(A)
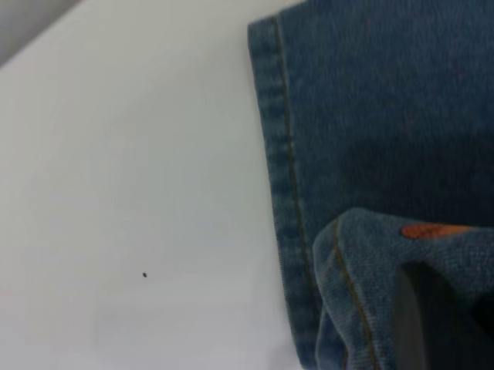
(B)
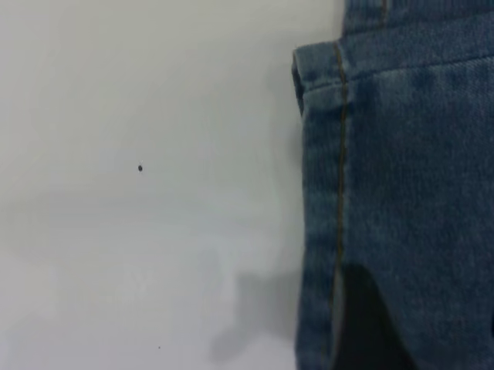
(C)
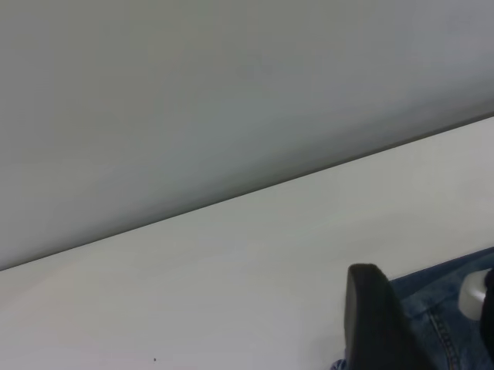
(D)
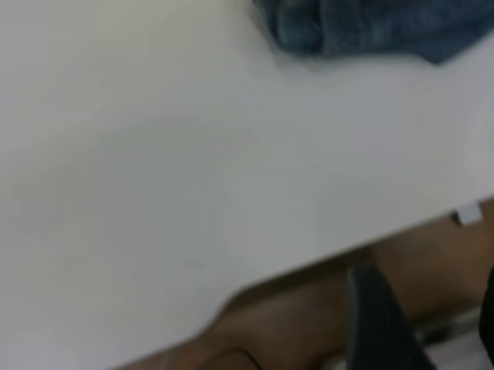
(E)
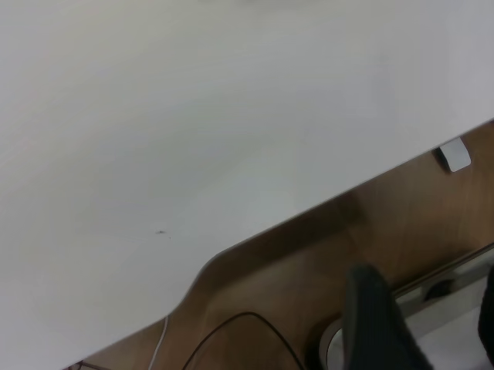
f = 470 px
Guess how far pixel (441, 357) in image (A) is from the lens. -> Maybe 8.4 cm.
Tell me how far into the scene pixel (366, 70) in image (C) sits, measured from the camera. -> Around 53.5 cm.
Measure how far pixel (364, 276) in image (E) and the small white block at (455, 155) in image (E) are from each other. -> Somewhere around 125.9 cm.
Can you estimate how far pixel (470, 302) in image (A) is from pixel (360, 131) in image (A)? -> Approximately 11.6 cm.
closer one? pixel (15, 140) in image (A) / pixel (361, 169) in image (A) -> Pixel (361, 169) in image (A) is the nearer one.
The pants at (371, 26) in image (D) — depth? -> It's 48.1 cm away.
